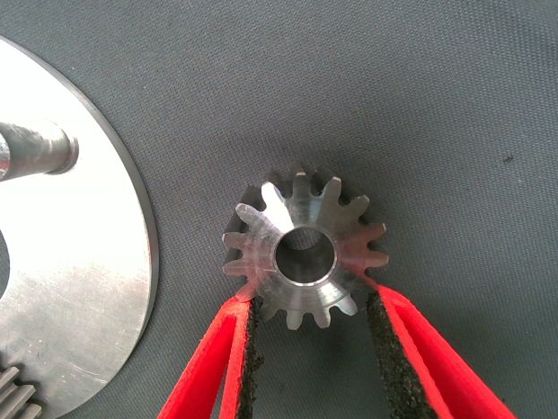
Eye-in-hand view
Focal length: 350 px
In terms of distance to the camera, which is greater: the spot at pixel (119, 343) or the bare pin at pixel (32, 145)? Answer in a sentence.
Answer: The spot at pixel (119, 343) is further.
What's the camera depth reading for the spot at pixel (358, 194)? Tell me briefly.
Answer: Looks like 108 millimeters.
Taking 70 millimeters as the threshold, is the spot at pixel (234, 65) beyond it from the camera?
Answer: yes
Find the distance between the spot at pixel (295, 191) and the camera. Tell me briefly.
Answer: Around 83 millimeters.
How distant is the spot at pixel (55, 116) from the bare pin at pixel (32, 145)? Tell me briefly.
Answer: Close to 18 millimeters.
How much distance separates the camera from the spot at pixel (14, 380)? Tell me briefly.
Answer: 114 millimeters or so.
